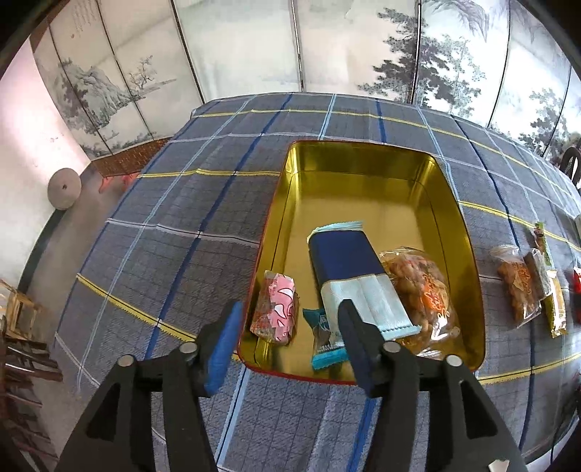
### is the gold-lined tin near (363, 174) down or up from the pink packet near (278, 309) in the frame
up

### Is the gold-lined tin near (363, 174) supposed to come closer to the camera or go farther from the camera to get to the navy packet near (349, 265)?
closer

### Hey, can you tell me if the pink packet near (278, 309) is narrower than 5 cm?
yes

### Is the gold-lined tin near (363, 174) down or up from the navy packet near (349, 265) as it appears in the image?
up

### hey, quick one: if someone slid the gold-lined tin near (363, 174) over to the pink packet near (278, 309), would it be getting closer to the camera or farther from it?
closer

